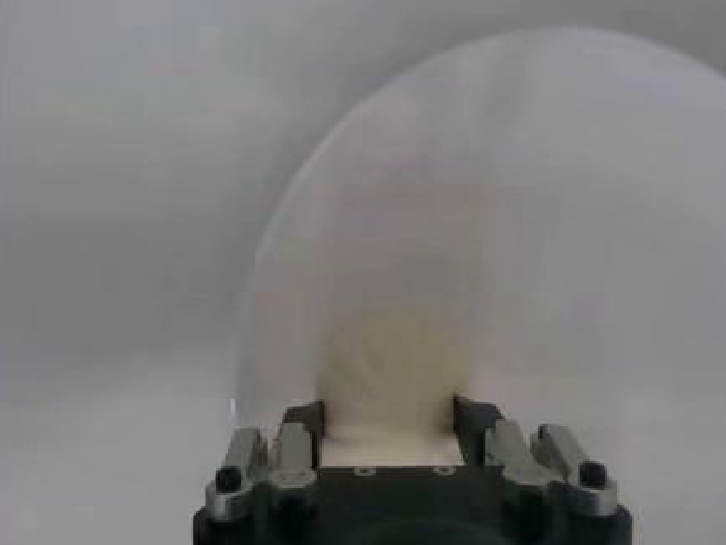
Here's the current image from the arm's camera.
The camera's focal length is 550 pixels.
1. depth from camera for the cream bun @ <388, 373>
(Unit: cm) Tell me briefly.
Approximately 26.4 cm.
2. Tell me the distance between the spot at pixel <285, 133> and the cream bun @ <388, 373>. (Unit: cm) Tell me briefly.
About 12.1 cm apart.
3. Give me the depth of the spot at pixel <34, 76>. (Unit: cm) Tell me briefly.
Estimated at 23.6 cm.
4. Is it more than 32 cm from the camera to the spot at pixel <285, 133>?
No
5. Camera-to-plate @ <632, 238> range? (Unit: cm) Tell me briefly.
Close to 27.2 cm.
6. Can you estimate how far the spot at pixel <34, 76> is from the spot at pixel <409, 237>? (Unit: cm) Tell me briefly.
I get 17.6 cm.
7. Tell me the distance between the plate @ <632, 238> and the spot at pixel <62, 398>. (Unit: cm) Tell me briefly.
27.7 cm
8. In this picture, how far from the camera is the spot at pixel <609, 398>? (Unit: cm) Tell me briefly.
It's roughly 27.5 cm from the lens.
